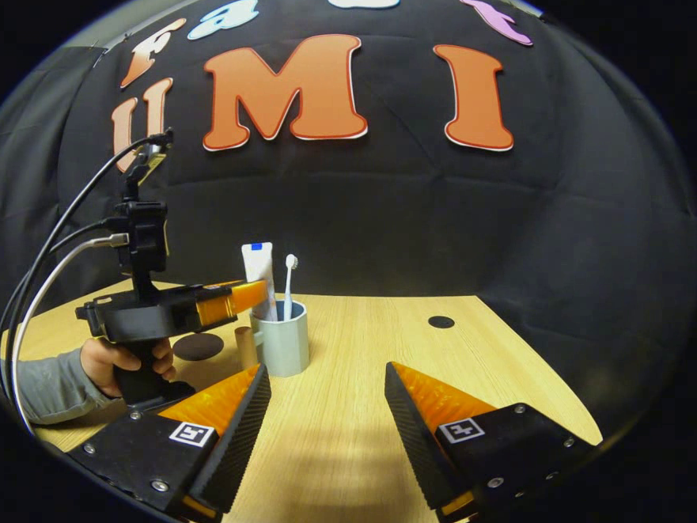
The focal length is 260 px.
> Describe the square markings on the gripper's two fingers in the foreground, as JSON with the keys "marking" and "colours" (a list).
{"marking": "square fiducial tag", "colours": ["black", "white"]}
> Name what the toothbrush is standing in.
a light grey-green cup
> The toothpaste seen at (259, 272) or the point at (343, 185): which one is nearer the camera?
the toothpaste seen at (259, 272)
> How far off is the dark round coaster seen at (198, 346) from whoever took this picture?
36.1cm
> Farther one, the cup seen at (285, 346) or the point at (475, 331)?
the point at (475, 331)
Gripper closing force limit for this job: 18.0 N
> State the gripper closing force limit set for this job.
18.0 N
> How far do you reckon the dark round coaster seen at (198, 346) is from the point at (343, 185)?
44.6cm
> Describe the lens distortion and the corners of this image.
fisheye distortion with dark corners
